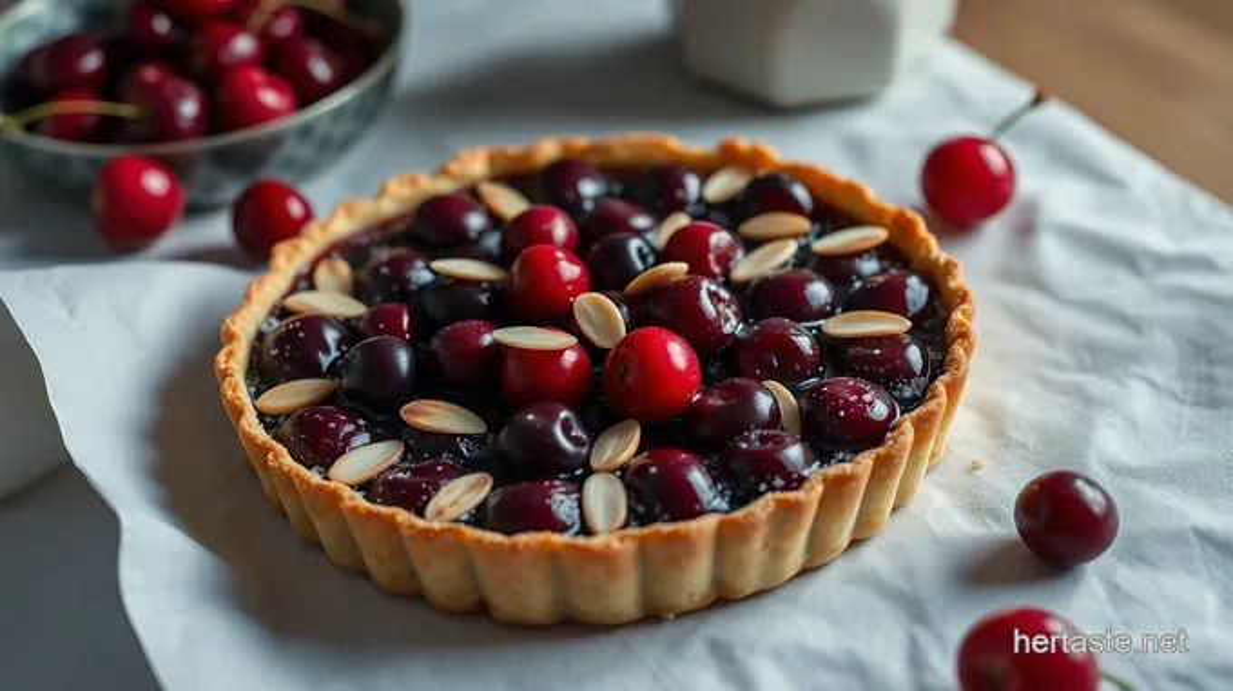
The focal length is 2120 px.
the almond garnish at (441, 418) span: 21 mm.
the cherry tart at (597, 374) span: 183 mm.
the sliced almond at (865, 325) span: 22 mm.
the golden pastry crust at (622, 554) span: 162 mm.
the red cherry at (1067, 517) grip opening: 24 mm.
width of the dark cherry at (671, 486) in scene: 22 mm.
